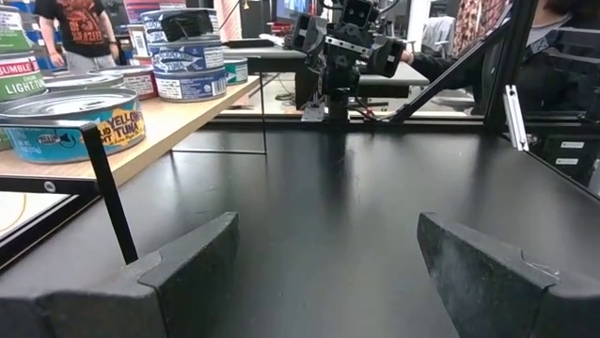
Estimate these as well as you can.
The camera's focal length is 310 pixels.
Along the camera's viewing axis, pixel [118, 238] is 19.9 cm out.
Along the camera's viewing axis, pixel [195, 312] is 7.2 cm out.
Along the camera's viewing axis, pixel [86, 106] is 21.5 cm out.
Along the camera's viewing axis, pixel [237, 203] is 43.8 cm out.
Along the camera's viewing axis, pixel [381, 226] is 38.2 cm out.
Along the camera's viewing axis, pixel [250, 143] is 64.8 cm out.
